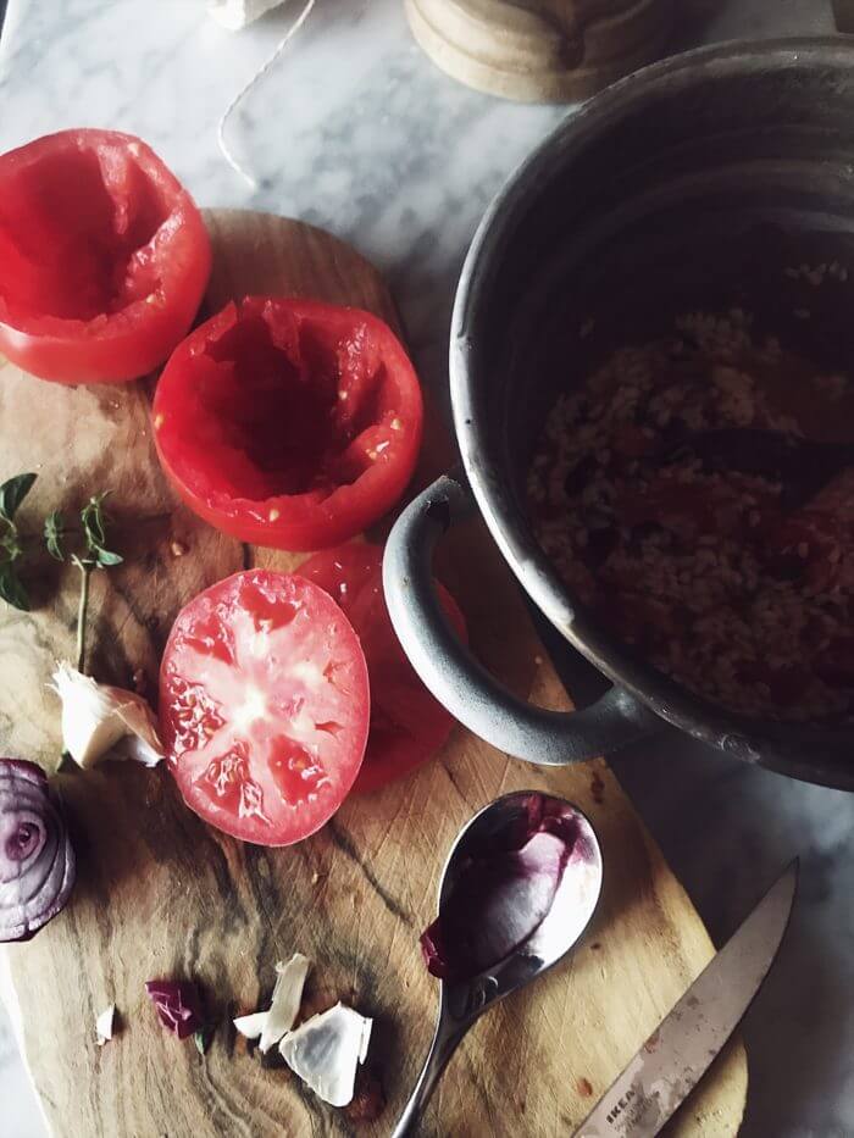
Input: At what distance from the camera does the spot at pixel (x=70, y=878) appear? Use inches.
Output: 17.4
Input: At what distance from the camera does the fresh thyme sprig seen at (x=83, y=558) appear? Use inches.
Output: 18.5
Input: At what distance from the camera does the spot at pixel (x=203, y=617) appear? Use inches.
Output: 17.9
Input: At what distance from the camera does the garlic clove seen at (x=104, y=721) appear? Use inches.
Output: 17.4
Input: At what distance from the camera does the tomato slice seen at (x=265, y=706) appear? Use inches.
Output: 17.7
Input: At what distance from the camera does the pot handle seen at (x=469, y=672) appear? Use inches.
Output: 15.1
